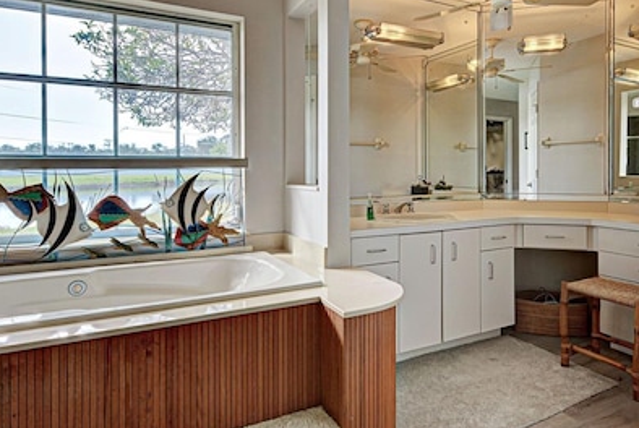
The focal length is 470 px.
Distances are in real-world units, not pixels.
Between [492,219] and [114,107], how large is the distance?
7.80 feet

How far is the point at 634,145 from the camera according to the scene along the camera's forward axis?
315 cm

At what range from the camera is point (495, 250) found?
3070 millimetres

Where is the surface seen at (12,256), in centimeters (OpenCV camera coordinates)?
(-152, 21, 245)

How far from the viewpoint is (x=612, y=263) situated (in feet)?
9.16

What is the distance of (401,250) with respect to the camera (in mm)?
2740

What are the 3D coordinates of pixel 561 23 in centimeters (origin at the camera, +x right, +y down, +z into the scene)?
(188, -147, 349)

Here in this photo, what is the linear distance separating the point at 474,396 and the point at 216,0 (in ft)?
8.70

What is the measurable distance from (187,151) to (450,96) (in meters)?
2.06

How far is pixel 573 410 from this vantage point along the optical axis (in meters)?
2.18

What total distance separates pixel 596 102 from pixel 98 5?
11.1 ft

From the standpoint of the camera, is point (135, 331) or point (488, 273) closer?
point (135, 331)

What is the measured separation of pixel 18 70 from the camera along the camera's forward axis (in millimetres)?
2458

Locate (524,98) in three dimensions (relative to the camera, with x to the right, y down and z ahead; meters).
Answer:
(1.64, -0.92, 3.61)

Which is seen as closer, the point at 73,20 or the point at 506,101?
the point at 73,20

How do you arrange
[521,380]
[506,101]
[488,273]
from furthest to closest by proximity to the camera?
[506,101], [488,273], [521,380]

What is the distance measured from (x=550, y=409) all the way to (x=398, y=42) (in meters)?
2.52

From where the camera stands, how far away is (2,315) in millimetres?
2272

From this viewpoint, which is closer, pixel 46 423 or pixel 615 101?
pixel 46 423

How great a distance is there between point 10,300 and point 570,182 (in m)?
3.66

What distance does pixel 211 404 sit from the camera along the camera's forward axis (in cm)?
174

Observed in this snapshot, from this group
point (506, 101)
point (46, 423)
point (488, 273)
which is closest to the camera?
point (46, 423)

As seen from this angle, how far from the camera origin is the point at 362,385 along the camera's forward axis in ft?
5.77
